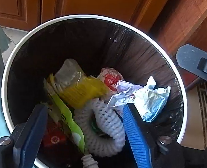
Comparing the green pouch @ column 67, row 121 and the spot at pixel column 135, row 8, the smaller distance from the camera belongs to the green pouch @ column 67, row 121.
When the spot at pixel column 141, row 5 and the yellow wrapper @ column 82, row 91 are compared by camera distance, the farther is the spot at pixel column 141, row 5.
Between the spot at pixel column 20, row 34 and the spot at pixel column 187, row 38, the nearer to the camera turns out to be the spot at pixel column 187, row 38.
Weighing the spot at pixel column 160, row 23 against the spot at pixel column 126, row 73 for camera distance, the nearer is the spot at pixel column 126, row 73.
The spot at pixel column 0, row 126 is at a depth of 134 millimetres.
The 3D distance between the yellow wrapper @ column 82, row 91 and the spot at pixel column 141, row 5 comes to 465 millimetres.
